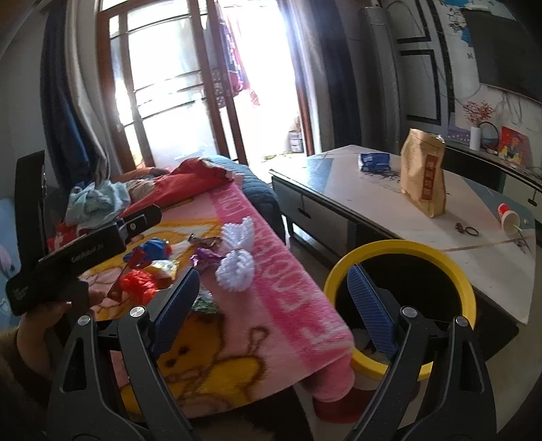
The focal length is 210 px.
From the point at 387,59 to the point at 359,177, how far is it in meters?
1.58

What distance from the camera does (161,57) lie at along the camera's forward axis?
1159mm

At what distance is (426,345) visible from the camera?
0.158ft

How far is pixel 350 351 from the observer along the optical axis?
187 mm

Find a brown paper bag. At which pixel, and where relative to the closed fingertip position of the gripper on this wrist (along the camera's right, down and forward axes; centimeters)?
[423, 176], offset (45.8, -15.4, 36.8)

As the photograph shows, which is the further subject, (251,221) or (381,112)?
(381,112)

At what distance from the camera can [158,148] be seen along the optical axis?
4.866ft

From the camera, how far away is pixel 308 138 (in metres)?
1.98

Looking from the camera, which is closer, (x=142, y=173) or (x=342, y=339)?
(x=342, y=339)

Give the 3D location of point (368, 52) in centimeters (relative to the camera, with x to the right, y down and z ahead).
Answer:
(97.0, -162.6, 142.4)

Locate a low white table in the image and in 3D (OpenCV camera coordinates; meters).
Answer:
[390,210], at (0.386, -0.017, 0.600)

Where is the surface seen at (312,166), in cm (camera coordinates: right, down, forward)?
(22.1, -26.4, 108.9)

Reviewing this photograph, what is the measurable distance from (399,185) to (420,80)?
67.22 inches

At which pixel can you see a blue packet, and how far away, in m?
(374, 161), 0.881 m

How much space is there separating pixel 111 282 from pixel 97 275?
74 millimetres

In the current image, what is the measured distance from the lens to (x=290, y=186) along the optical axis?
1.00 metres

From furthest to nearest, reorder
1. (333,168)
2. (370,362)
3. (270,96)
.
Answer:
(270,96) → (333,168) → (370,362)

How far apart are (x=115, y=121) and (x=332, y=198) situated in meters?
1.64

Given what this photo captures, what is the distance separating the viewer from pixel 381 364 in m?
0.18

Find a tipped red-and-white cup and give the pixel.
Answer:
(508,217)

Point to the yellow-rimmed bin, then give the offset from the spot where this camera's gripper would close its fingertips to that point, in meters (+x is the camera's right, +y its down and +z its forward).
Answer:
(403,248), offset (0.257, 0.026, 0.215)

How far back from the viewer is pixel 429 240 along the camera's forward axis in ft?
1.46
